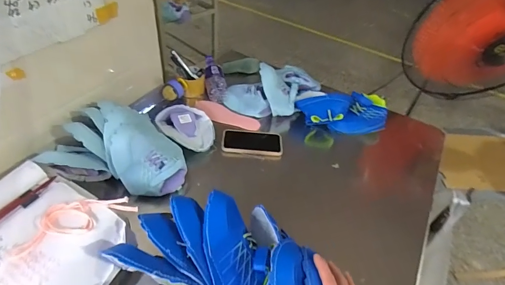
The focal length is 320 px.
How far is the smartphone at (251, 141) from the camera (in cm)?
87.9
